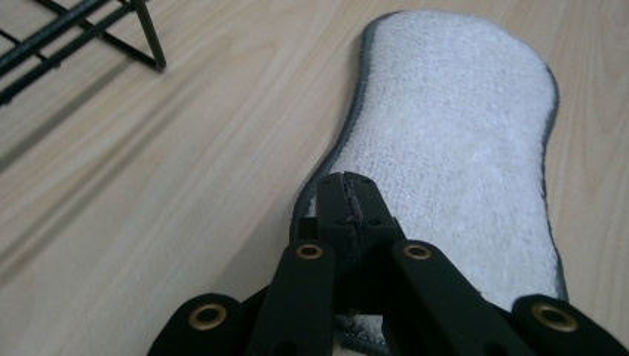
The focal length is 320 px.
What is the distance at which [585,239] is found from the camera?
139mm

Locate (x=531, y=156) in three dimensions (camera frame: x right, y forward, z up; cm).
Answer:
(9.9, 14.6, 1.0)

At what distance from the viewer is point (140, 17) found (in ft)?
0.392

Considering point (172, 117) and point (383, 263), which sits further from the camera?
point (172, 117)

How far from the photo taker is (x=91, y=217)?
0.389 feet

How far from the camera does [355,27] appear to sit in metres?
0.177

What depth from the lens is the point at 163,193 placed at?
0.412 feet

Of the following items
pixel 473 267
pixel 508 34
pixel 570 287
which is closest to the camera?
pixel 473 267

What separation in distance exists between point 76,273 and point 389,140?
12.8 centimetres

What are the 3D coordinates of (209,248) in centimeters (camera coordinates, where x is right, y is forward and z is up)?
(-3.9, 11.9, -2.6)

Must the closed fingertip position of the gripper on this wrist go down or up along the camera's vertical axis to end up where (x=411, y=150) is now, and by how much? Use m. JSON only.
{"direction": "up", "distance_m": 0.019}

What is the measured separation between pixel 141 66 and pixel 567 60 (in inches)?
9.17

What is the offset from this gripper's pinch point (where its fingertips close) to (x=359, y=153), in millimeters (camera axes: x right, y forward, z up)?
(8, 14, 17)

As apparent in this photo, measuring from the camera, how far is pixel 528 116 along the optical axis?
0.509 ft

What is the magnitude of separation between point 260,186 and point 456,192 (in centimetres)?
8.0

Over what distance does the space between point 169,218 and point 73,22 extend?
70 millimetres

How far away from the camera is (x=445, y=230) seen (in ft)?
0.386

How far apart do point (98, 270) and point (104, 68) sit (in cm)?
9.2

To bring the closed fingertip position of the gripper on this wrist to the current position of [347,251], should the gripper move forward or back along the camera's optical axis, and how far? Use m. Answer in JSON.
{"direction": "back", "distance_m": 0.038}

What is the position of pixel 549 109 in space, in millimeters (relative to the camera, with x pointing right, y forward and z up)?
(119, 161, 35)

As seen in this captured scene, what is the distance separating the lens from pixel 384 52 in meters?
0.163

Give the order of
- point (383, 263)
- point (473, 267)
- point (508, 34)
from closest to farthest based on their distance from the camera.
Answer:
point (383, 263), point (473, 267), point (508, 34)

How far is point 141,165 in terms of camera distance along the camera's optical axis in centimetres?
12.9

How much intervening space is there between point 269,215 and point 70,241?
2.80 inches

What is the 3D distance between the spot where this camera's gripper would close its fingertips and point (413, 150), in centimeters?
4.5

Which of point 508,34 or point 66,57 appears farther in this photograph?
point 508,34

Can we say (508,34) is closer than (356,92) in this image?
No
